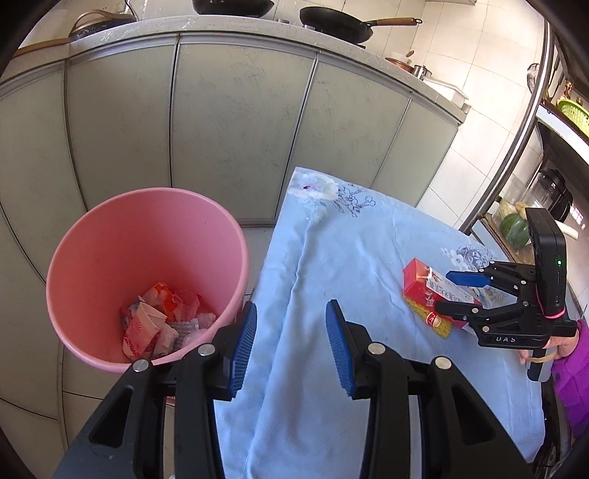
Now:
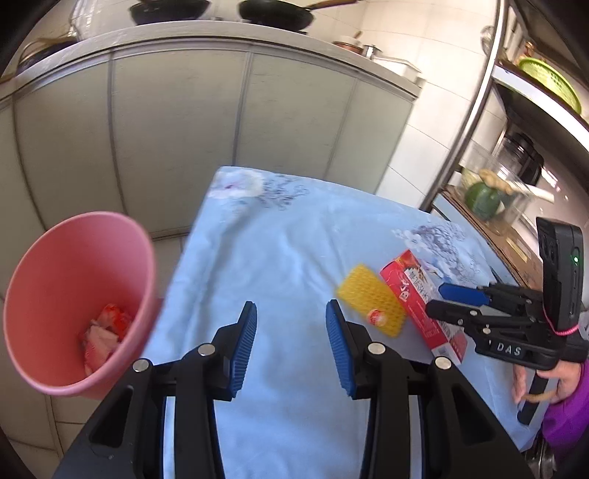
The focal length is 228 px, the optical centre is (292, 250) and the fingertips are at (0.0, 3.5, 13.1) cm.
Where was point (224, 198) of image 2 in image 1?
[304, 197]
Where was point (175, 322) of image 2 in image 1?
[273, 305]
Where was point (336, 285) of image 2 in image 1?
[402, 289]
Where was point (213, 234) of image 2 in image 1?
[300, 229]
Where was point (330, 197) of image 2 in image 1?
[393, 211]
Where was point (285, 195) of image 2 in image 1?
[356, 203]
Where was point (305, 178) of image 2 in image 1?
[371, 190]
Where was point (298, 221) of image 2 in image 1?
[369, 229]
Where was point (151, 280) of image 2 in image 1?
[246, 262]
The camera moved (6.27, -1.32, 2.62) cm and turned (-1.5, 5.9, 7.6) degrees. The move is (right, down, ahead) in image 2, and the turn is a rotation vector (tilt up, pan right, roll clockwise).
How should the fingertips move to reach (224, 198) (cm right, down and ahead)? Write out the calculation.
In image 1: (304, 197)
Lens distortion: too large to triangulate
Depth by eye ≈ 27.9 cm
Right of the camera ≈ -8.8 cm
Down from the camera ≈ -6.7 cm
From the fingertips = (right, down, depth) - fingertips = (-8.8, -6.7, 27.9) - (0.0, 3.5, 13.1) = (-8.8, -10.2, 14.8) cm
Between the fingers? no
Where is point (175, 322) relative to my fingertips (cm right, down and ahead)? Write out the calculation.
In image 1: (273, 305)
Lens distortion: too large to triangulate
Depth by eye ≈ 15.6 cm
Right of the camera ≈ -9.2 cm
Down from the camera ≈ 5.7 cm
From the fingertips = (right, down, depth) - fingertips = (-9.2, 5.7, 15.6) - (0.0, 3.5, 13.1) = (-9.2, 2.2, 2.5) cm
Between the fingers? no
